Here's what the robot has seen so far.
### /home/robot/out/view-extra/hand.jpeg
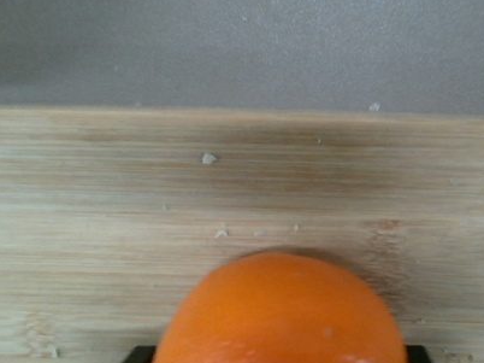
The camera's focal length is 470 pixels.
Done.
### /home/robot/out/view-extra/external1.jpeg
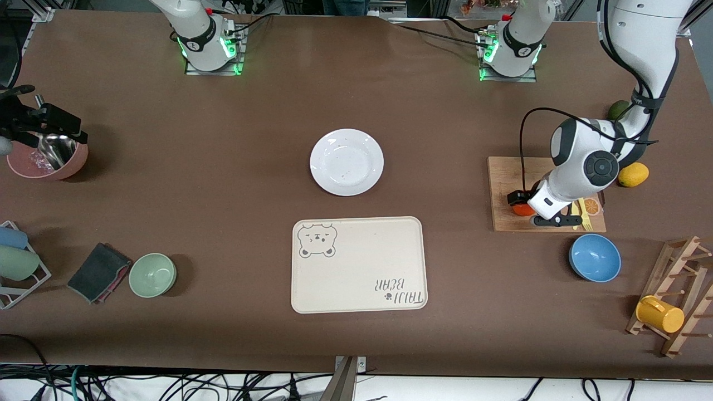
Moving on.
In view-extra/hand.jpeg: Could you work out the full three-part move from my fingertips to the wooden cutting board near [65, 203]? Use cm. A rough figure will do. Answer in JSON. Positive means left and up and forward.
{"left_cm": 7, "up_cm": 6, "forward_cm": 0}
